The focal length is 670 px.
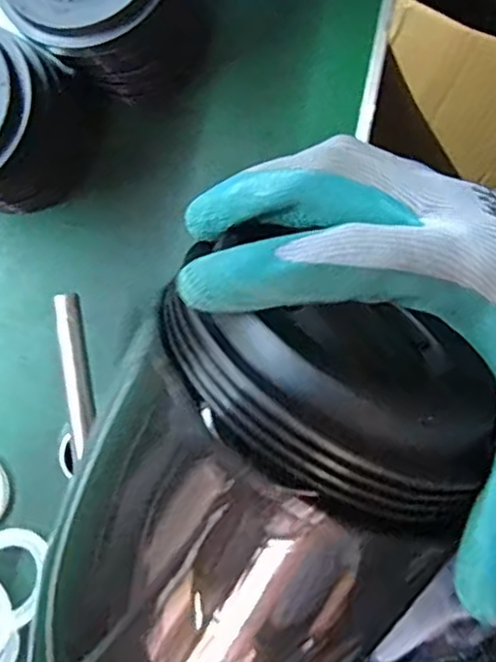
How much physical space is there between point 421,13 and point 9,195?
1.175ft

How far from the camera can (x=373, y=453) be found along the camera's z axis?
195mm

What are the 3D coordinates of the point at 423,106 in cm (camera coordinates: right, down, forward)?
(16.0, -20.4, 57.8)

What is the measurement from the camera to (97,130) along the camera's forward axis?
52.3 cm

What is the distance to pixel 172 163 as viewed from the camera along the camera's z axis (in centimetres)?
53.5

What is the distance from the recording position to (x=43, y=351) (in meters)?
0.520

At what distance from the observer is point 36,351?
51.9cm

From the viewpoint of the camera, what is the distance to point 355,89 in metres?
0.571

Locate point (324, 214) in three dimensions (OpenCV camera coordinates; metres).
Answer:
(0.026, -0.040, 0.223)

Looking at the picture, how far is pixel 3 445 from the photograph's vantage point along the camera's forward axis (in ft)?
1.673

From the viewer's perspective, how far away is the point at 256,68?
555 mm

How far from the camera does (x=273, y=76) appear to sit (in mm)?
559

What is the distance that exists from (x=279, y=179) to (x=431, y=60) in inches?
14.99

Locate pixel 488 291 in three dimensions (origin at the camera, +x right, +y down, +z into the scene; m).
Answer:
(0.071, -0.013, 0.200)
